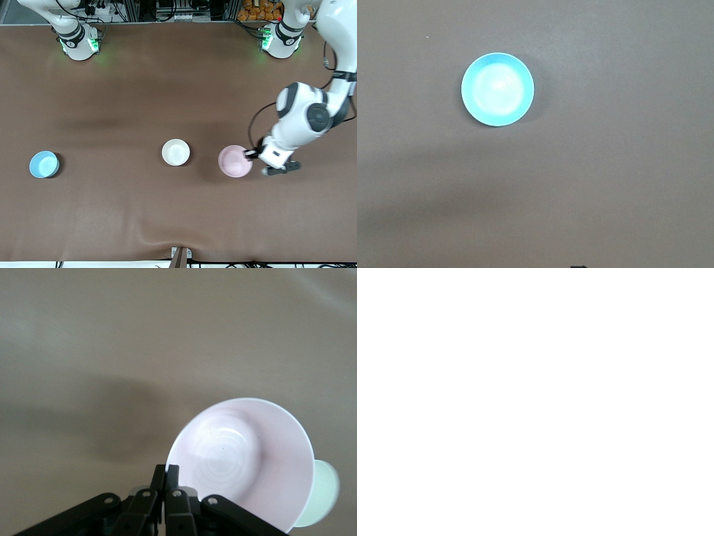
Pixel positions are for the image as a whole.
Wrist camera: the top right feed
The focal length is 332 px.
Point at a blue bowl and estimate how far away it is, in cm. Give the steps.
Position in the image: (498, 89)
Opposite edges: (497, 52), (497, 126)
Apparent size = 126 - 52 = 74 px
Actual size: about 12.5 cm
Depth = focal length * actual size / apparent size = 332 * 12.5 / 74 = 56.1 cm
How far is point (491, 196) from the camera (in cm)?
62.5
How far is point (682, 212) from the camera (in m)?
0.620
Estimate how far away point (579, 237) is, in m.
0.634
